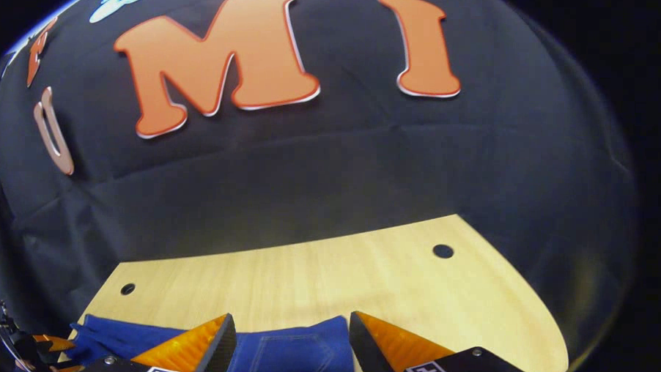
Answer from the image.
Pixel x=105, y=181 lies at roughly 364 millimeters from the camera.
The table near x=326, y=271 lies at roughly 496 millimeters from the camera.
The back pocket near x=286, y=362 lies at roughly 258 millimeters from the camera.
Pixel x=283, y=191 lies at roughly 494 millimeters from the camera.
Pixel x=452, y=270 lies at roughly 451 millimeters from the camera.
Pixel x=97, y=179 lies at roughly 356 millimeters from the camera.
